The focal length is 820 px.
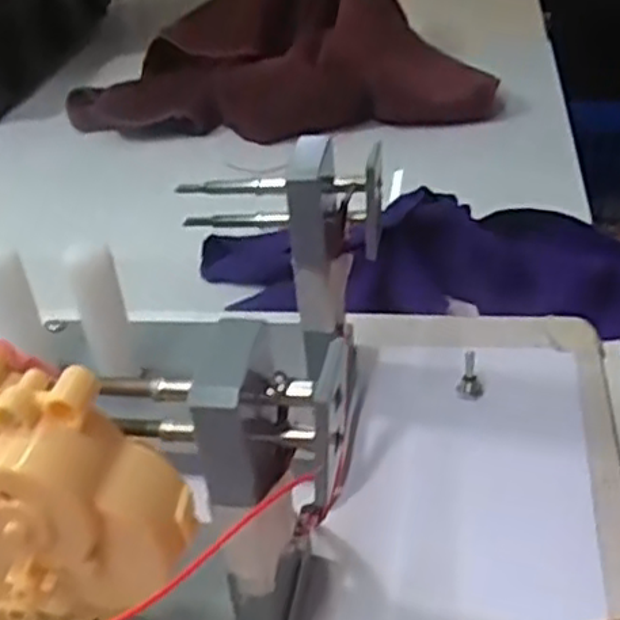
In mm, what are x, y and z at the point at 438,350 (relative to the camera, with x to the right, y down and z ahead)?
(46, 15, 292)

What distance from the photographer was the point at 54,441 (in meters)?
0.151

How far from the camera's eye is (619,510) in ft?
0.740

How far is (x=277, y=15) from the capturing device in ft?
2.485

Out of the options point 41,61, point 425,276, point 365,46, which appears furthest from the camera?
point 41,61

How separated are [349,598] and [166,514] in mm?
71

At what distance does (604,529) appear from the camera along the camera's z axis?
0.220m

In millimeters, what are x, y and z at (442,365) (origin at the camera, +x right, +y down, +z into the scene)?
(46, 19, 284)

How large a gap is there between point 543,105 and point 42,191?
420mm

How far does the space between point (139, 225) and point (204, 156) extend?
0.084 meters

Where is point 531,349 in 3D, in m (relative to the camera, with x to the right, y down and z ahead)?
(0.077, 0.014, 0.286)

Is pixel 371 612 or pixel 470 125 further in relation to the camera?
pixel 470 125

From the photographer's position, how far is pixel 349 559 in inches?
8.53

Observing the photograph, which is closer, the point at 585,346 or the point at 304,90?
the point at 585,346

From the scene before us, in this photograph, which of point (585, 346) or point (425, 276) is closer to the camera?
point (585, 346)

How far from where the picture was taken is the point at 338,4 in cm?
72.9

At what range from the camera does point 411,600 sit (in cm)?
20.5

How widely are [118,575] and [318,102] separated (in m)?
0.523

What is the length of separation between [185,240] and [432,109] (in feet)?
0.757

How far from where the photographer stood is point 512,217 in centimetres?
47.8

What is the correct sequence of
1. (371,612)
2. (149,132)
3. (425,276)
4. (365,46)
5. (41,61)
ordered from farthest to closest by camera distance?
(41,61)
(149,132)
(365,46)
(425,276)
(371,612)

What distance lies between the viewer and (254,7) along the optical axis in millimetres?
766

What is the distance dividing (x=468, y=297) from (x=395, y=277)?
0.042 metres
